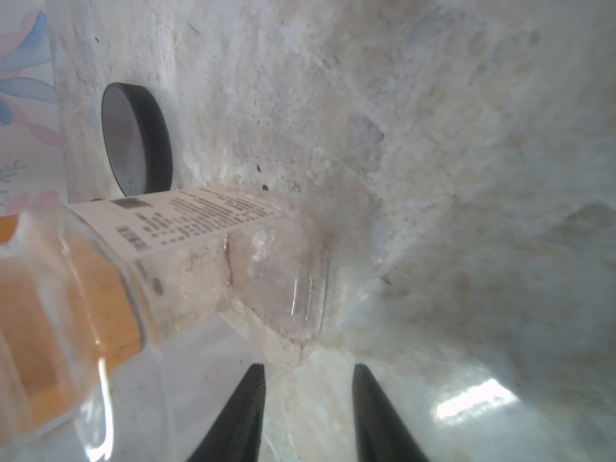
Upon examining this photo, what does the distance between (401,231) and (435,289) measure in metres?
0.03

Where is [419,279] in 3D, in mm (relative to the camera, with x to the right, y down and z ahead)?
(47, 19, 109)

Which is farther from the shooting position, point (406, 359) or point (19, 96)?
point (19, 96)

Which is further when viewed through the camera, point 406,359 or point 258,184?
point 258,184

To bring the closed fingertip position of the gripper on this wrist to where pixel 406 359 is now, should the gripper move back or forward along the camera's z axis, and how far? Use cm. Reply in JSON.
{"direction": "forward", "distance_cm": 2.8}

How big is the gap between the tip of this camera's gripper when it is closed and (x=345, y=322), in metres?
0.05

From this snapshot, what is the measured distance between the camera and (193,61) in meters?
0.17

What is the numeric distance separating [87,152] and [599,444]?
0.53m

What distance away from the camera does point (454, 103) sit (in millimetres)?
87

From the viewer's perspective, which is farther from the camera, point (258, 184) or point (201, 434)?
point (258, 184)

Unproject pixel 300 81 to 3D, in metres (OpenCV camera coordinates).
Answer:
(-0.004, -0.066, 0.123)

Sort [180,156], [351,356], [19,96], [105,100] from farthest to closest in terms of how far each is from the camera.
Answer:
[19,96] → [105,100] → [180,156] → [351,356]

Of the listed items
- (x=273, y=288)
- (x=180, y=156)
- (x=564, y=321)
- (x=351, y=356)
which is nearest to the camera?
(x=564, y=321)

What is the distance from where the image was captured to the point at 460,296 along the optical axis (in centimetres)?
10.0

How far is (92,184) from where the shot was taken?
0.39 metres

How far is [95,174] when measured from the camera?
373 mm

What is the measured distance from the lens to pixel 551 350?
0.09 metres

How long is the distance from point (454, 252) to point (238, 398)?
3.44 inches

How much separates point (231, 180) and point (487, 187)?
14.2 centimetres

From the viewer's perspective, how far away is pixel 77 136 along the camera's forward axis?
38.8 centimetres

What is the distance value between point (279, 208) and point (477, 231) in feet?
0.32

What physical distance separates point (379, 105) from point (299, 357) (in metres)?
0.15

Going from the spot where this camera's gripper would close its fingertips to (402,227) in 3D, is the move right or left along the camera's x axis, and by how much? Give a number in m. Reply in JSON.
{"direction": "right", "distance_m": 0.038}

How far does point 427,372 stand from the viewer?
11.8 centimetres

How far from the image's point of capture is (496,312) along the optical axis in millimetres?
93

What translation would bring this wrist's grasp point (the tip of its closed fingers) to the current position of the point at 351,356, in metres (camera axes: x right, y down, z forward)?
(0.023, 0.015, 0.050)

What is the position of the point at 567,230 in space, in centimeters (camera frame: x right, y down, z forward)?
(7.8, 0.0, 7.7)
